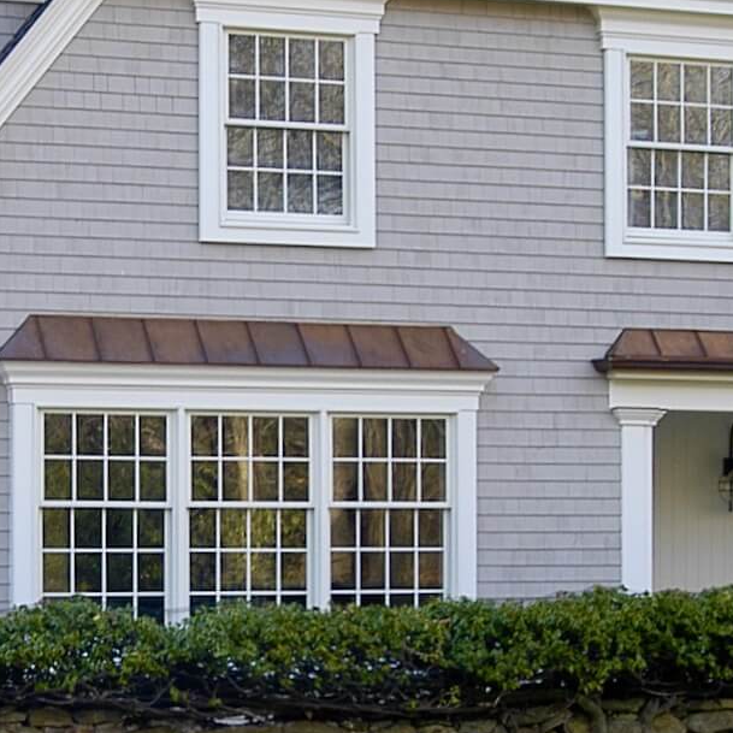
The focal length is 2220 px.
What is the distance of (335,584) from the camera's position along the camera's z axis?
1506 centimetres

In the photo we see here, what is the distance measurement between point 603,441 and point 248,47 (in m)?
3.72

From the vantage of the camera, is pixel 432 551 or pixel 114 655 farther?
pixel 432 551

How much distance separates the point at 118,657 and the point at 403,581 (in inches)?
131

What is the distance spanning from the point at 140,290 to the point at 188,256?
15.8 inches

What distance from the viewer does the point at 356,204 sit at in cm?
1531

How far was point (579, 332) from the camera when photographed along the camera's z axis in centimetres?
1569

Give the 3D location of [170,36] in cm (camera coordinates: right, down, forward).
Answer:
(-132, -222, 1494)

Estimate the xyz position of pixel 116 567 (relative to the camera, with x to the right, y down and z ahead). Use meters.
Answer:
(-1.63, 1.31, 14.59)

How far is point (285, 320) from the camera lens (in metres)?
15.1

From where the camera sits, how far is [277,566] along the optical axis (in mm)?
14951

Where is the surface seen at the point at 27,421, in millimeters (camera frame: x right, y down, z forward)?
(-2169, 352, 14322)

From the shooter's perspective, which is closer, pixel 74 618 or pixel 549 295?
pixel 74 618

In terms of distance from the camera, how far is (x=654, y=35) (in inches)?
627

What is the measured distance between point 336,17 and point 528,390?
2.92 metres

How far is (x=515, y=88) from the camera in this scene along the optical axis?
51.4ft

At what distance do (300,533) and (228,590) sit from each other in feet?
2.05

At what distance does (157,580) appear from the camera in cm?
1465

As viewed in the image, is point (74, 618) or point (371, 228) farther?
point (371, 228)

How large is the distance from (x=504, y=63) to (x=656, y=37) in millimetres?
1172

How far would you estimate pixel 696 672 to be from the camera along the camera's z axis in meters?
13.1
